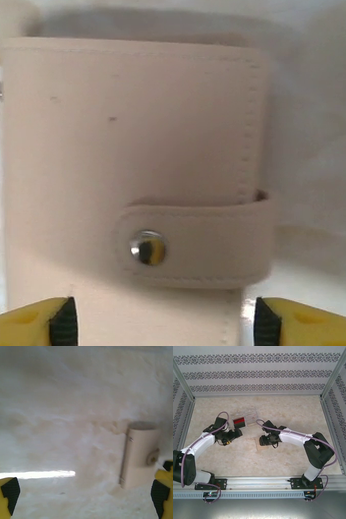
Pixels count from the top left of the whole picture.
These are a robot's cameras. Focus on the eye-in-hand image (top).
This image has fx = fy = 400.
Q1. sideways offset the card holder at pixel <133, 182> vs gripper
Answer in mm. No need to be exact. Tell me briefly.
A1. Maybe 8 mm left.

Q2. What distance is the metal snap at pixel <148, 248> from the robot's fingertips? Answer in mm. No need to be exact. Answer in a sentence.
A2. The gap is 18 mm.

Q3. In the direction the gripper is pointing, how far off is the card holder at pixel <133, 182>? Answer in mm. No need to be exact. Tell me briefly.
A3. Looks like 23 mm.

